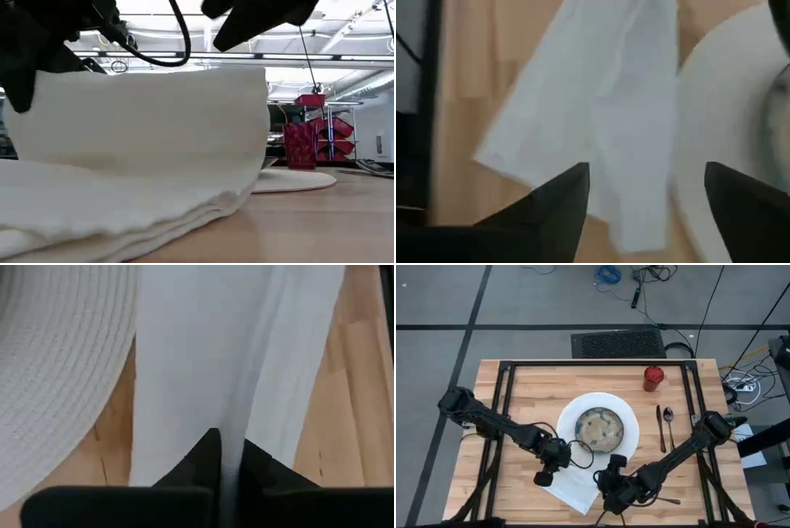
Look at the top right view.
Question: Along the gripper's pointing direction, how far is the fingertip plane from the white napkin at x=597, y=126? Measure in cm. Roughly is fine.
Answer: approx. 13 centimetres

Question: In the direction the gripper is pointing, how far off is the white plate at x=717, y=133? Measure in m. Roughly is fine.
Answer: approx. 0.13 metres

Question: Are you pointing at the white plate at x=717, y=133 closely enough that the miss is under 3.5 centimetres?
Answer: no

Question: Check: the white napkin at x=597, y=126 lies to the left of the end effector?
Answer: yes

